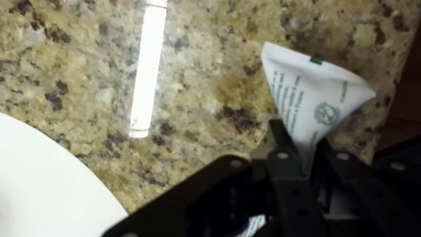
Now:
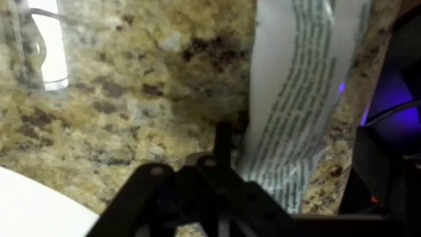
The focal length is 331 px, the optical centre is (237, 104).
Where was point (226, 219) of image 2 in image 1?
on the gripper
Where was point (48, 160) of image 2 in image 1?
[113, 167]
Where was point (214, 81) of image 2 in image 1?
[234, 139]
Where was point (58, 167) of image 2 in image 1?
[118, 175]
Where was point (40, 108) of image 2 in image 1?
[120, 131]
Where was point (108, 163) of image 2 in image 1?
[150, 181]
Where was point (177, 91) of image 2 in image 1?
[207, 140]
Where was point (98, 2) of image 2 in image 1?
[172, 73]
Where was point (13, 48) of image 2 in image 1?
[117, 90]
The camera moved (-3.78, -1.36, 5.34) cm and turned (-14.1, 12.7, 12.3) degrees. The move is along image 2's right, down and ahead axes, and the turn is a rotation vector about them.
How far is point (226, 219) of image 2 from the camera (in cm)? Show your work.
In image 1: it moves with the camera, so can't triangulate
Depth by eye ~ 10.1 cm
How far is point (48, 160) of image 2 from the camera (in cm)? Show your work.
In image 1: (113, 167)
Lens distortion: small
Without the rotation = (113, 167) rotated by (14.1, -12.7, -12.3) degrees = (35, 123)
Shift in y = 123 - 160 = -37 px
Pixels from centre = 123 - 104 = 19 px
Depth = (focal length * move down - pixels from centre * move ahead) / shift = (331 * (-1.36) - 19 * 5.34) / (-37) = (-450.16 - 101.46) / (-37) = -551.62 / (-37) = 14.9 cm
